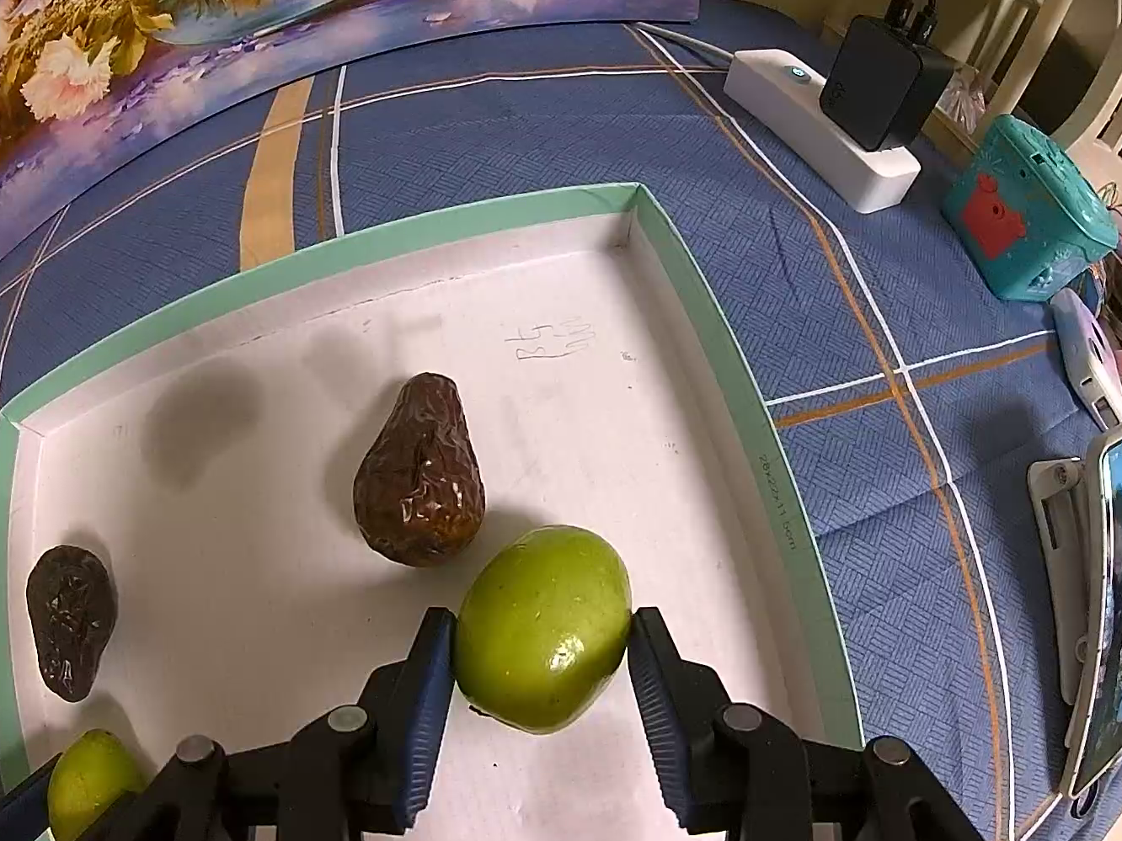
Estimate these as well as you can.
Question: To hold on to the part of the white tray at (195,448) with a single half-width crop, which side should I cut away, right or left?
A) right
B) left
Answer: A

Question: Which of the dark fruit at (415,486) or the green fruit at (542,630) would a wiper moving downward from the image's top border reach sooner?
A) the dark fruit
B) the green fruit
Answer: A

